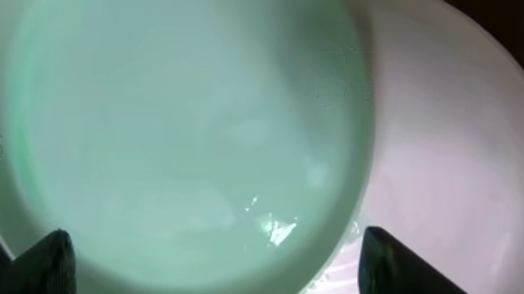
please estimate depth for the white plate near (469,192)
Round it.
20 cm

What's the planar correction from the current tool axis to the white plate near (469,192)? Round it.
Right 10 cm and down 5 cm

